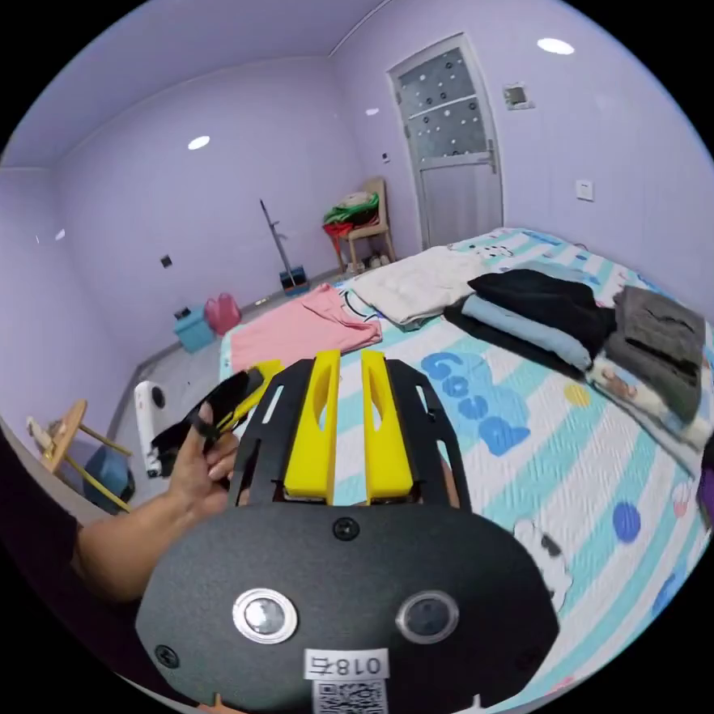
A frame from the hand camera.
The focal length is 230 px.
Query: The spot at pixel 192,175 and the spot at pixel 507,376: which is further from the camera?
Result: the spot at pixel 192,175
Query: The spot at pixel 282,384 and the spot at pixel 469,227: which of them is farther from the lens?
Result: the spot at pixel 469,227
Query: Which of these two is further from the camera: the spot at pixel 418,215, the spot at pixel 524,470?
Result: the spot at pixel 418,215
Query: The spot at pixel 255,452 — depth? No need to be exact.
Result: roughly 3 inches
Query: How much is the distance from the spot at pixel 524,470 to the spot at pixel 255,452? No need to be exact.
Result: roughly 12 inches
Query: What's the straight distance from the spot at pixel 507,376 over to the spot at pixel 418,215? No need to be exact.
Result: roughly 63 inches
